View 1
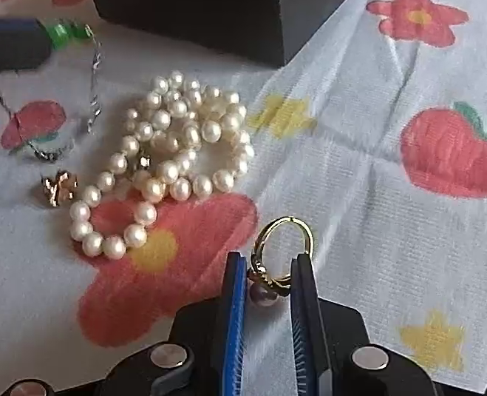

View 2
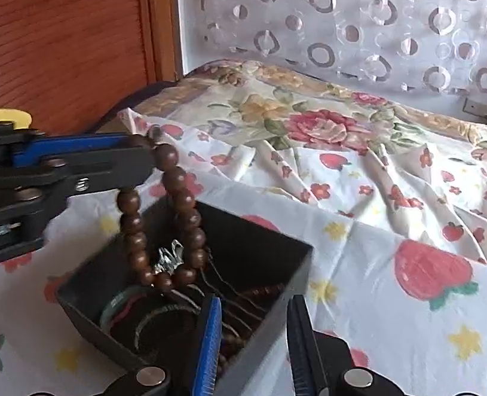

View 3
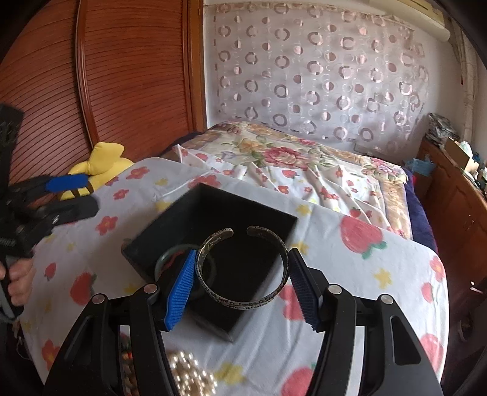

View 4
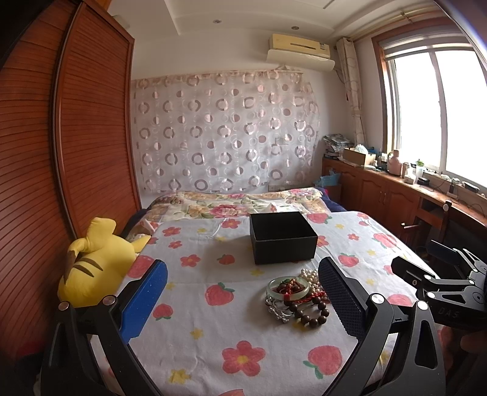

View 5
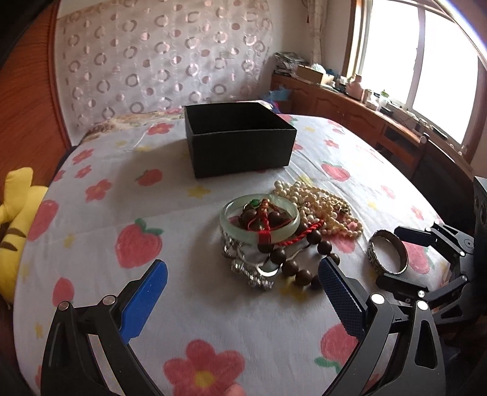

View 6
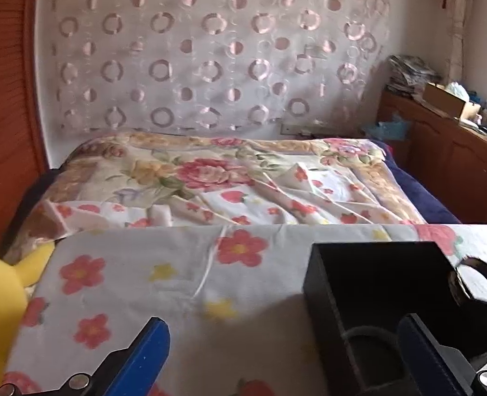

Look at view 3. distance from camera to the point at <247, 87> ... 68.3 in
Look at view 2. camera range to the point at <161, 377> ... 2.9 in
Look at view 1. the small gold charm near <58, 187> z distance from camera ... 6.6 in
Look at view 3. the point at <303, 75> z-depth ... 56.1 in
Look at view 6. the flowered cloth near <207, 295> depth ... 9.9 in
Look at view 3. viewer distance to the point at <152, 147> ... 37.5 in
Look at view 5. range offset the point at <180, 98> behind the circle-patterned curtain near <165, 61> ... 14.9 in
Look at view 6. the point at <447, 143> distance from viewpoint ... 55.8 in
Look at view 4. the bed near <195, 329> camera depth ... 8.8 in
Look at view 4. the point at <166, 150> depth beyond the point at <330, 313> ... 70.5 in
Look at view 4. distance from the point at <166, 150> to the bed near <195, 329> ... 85.3 in
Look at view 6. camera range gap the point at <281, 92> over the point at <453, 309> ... 69.1 in
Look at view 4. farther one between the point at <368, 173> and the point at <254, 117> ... the point at <254, 117>
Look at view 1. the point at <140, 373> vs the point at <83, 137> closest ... the point at <140, 373>
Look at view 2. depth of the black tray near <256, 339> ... 7.7 in
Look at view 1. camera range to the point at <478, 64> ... 7.4 in
